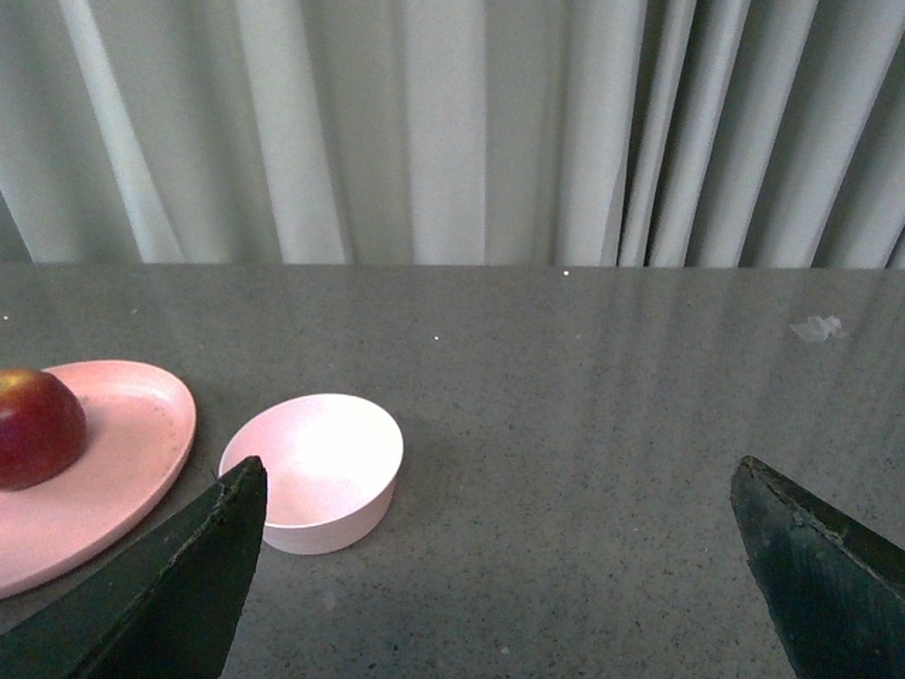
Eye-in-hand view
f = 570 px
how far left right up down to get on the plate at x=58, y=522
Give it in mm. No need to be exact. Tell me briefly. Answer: It needs 278 mm left and 225 mm down.
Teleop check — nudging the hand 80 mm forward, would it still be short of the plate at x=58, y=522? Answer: Yes.
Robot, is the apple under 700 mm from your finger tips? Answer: Yes.
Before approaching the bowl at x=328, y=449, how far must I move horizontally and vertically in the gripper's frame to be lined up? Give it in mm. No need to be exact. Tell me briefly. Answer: It's 105 mm left and 216 mm down.
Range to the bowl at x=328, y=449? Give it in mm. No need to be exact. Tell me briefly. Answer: The bowl sits about 434 mm away.
